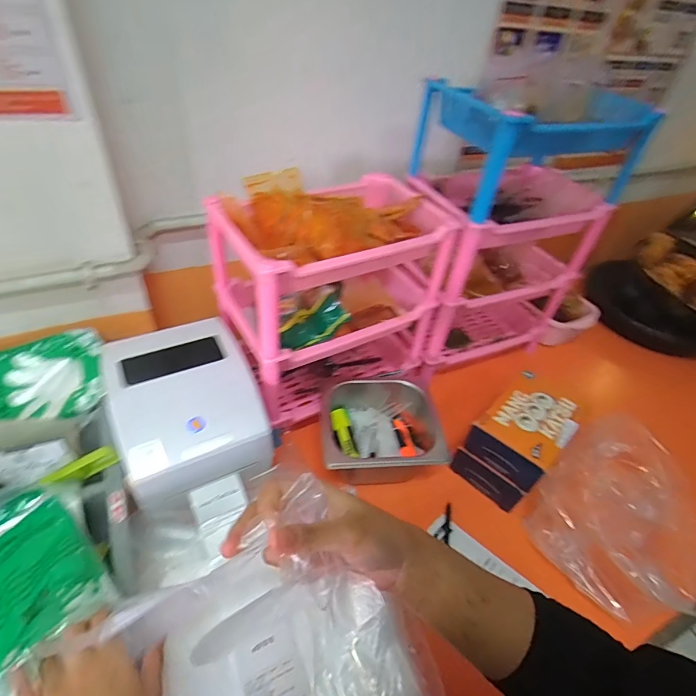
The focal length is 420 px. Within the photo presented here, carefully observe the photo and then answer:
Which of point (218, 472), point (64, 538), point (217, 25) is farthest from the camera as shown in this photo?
point (217, 25)

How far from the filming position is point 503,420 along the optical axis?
604mm

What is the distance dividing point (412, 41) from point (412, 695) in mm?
911

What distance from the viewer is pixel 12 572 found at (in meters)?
0.414

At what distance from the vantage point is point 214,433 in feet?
1.702

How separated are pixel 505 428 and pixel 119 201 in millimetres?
619

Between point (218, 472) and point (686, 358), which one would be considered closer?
point (218, 472)

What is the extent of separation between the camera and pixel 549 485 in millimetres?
574

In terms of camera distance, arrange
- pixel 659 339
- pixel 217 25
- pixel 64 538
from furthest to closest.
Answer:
pixel 659 339 → pixel 217 25 → pixel 64 538

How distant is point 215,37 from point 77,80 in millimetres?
245

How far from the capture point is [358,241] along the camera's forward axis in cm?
53.9

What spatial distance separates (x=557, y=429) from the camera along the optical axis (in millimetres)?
596

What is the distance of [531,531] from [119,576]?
1.755 ft

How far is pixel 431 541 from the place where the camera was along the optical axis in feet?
1.105

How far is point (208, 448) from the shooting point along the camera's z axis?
51.5 centimetres

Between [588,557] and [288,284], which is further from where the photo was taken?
[588,557]

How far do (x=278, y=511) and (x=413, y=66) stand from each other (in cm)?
75.1

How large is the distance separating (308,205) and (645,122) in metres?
0.504

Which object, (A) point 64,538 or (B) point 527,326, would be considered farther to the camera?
(B) point 527,326

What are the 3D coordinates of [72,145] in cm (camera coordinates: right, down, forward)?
(-33.3, -24.5, 50.2)

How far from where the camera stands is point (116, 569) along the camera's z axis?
0.444 metres

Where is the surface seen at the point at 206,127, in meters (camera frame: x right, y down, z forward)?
(-0.225, -0.352, 0.662)

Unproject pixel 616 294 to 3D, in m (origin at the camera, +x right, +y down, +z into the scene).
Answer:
(0.681, -0.136, 1.055)
